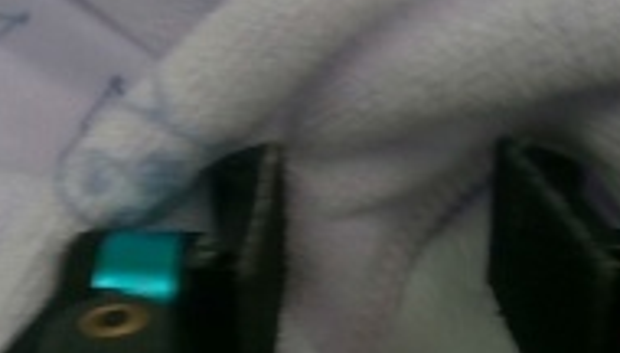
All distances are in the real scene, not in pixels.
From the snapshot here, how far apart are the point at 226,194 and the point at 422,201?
27 mm

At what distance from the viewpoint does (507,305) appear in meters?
0.087

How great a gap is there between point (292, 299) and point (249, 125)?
23 millimetres

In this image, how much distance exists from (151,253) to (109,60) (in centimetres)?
4.8

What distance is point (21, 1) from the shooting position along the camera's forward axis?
4.80 inches

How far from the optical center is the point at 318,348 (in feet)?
0.294

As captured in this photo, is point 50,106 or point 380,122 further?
point 50,106

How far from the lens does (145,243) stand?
0.079 m

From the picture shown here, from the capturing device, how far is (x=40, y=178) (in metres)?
0.102

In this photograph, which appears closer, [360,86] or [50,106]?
[360,86]

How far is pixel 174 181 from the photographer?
9.3 centimetres

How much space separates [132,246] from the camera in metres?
0.079

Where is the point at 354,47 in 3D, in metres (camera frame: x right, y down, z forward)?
(0.006, -0.016, 0.091)

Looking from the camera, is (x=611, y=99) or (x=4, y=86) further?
(x=4, y=86)

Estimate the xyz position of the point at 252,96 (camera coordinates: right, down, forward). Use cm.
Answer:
(-0.7, -1.0, 9.1)

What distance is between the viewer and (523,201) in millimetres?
84

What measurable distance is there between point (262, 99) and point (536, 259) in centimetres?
3.9

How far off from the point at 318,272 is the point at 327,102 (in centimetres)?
2.2

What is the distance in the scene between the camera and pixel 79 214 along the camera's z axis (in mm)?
92

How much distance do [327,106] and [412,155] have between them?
1.3cm

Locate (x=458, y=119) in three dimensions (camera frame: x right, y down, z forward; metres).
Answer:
(0.019, -0.007, 0.091)
